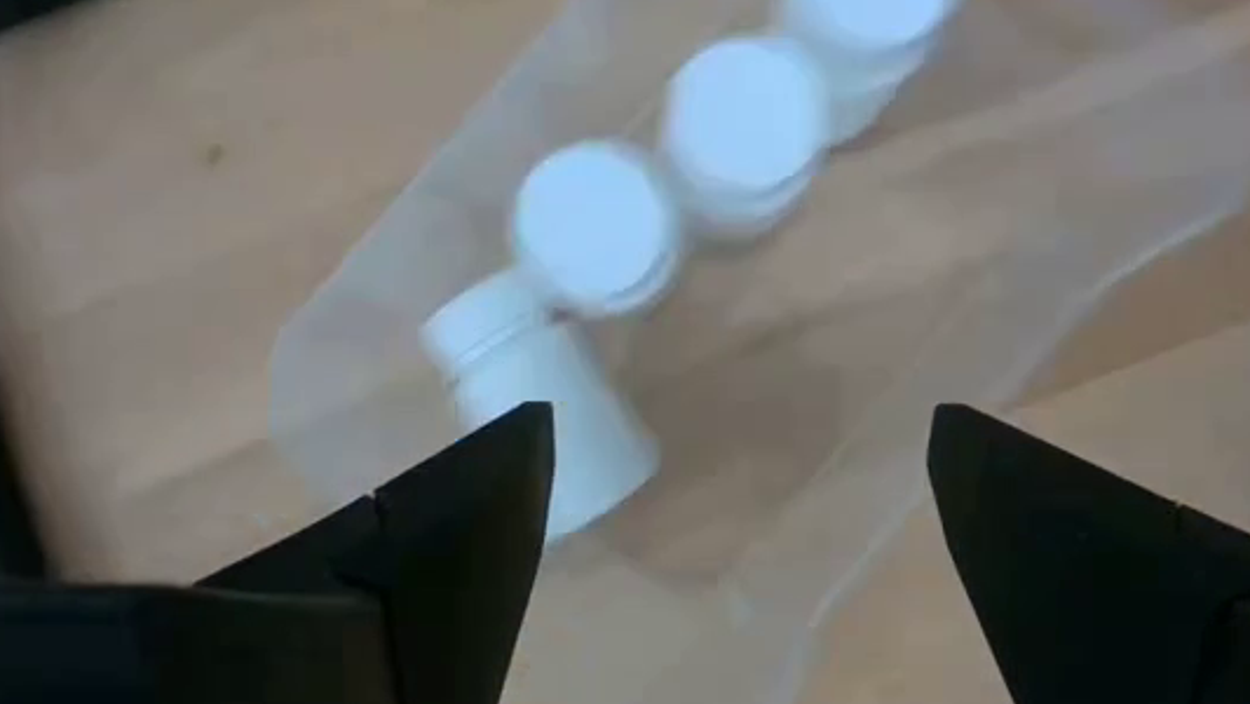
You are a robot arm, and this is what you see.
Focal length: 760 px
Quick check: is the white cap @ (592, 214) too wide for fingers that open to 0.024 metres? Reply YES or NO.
YES
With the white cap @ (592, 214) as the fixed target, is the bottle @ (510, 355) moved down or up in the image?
up
